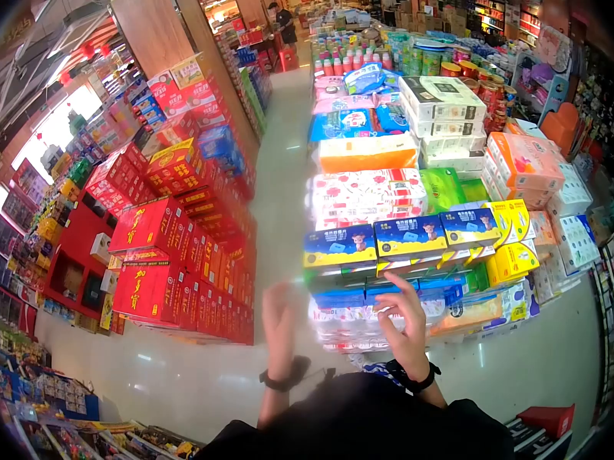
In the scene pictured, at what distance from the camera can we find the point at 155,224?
0.88 m

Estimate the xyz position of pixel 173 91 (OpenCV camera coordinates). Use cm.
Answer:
(-108.6, -112.6, 144.1)

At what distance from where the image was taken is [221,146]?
1.76 meters

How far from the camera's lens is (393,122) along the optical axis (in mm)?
1172

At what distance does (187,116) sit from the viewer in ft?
5.34

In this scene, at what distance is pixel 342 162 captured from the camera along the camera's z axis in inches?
37.19

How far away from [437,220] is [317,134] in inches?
41.27

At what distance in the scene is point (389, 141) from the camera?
93.5cm

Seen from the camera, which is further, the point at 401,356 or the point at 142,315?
the point at 142,315

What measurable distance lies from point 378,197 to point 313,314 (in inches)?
18.88

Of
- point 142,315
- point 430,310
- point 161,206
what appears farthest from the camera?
point 161,206

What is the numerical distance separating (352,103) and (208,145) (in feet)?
3.85

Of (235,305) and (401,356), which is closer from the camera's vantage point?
(401,356)

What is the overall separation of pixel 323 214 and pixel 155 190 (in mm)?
1085

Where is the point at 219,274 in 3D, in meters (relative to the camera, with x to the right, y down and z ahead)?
(-0.515, 0.265, 1.314)

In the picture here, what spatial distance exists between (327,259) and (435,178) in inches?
32.01

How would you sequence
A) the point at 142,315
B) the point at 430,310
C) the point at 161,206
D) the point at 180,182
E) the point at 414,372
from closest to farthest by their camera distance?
1. the point at 414,372
2. the point at 430,310
3. the point at 142,315
4. the point at 161,206
5. the point at 180,182

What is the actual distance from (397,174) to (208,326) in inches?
44.94

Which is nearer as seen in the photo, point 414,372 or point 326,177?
point 414,372

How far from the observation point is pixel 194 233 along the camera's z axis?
113.8 cm

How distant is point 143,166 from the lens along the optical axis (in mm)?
1199

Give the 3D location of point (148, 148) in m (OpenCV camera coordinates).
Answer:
(-1.358, -0.695, 1.598)

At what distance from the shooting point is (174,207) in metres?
0.97
